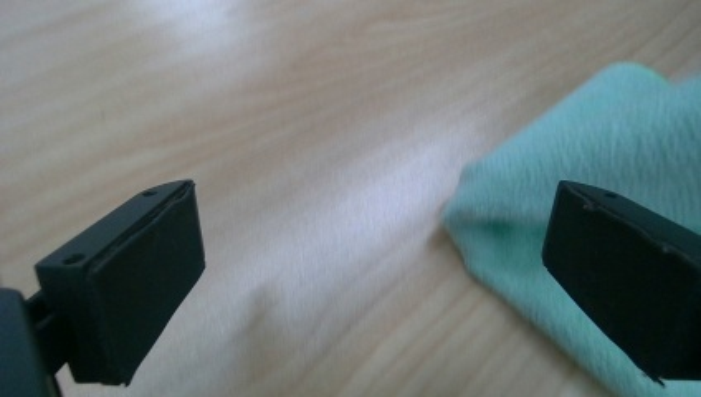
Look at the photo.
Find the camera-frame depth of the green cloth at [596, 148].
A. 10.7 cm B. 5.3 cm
A. 10.7 cm
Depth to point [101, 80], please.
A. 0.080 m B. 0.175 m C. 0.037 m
B. 0.175 m
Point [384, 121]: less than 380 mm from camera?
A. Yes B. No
A. Yes
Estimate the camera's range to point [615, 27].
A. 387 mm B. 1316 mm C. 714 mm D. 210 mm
D. 210 mm
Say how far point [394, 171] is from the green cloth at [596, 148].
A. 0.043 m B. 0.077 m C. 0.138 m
B. 0.077 m
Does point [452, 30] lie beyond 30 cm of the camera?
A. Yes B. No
B. No
